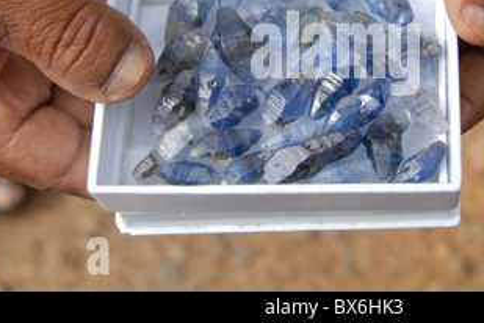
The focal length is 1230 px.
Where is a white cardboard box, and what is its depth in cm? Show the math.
Position in the image: (270, 201)
Endpoints: (91, 151), (455, 50)
Apparent size = √((455 - 91)² + (151 - 50)²) = 378 px
Physical size ≈ 11.7 cm
Distance from the camera = focal length · physical size / apparent size = 1230 · 11.7 / 378 = 38.1 cm
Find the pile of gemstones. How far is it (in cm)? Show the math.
Position in the image: (293, 104)
Endpoints: (152, 82), (437, 104)
Apparent size = √((437 - 152)² + (104 - 82)²) = 286 px
Physical size ≈ 8.9 cm
Distance from the camera = focal length · physical size / apparent size = 1230 · 8.9 / 286 = 38.3 cm
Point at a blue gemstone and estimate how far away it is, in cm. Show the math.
Position in the image: (310, 157)
Endpoints: (263, 176), (361, 135)
Apparent size = √((361 - 263)² + (176 - 135)²) = 106 px
Physical size ≈ 3.2 cm
Distance from the camera = focal length · physical size / apparent size = 1230 · 3.2 / 106 = 37.1 cm
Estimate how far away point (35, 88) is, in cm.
42.0
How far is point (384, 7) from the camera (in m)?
0.39
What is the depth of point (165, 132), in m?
0.38
